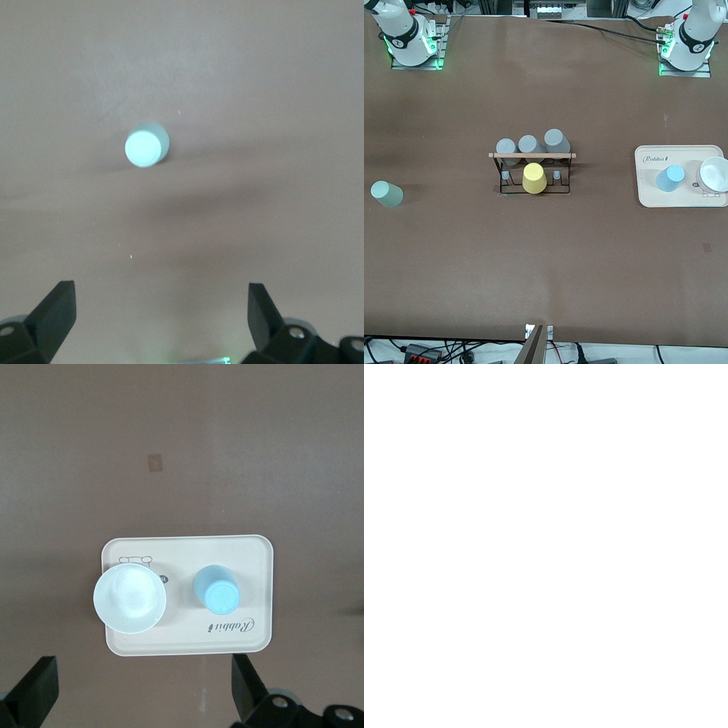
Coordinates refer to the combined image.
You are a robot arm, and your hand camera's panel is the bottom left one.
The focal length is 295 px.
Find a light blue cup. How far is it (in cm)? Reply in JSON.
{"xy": [217, 588], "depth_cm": 45.3}
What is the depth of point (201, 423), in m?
0.502
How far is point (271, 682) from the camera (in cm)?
56.3
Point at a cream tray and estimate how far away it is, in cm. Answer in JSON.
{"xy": [184, 553], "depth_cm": 53.0}
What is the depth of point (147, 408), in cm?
49.8
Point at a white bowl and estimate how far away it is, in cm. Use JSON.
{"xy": [129, 598], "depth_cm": 52.3}
